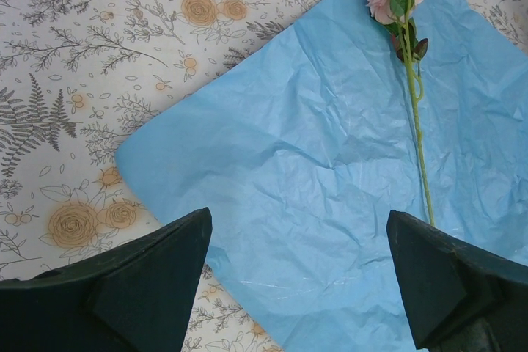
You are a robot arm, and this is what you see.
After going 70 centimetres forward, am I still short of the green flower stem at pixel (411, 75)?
No.
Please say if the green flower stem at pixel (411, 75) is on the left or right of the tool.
Right.
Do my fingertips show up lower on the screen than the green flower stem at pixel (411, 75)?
Yes.
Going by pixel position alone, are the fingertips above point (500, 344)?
Yes.
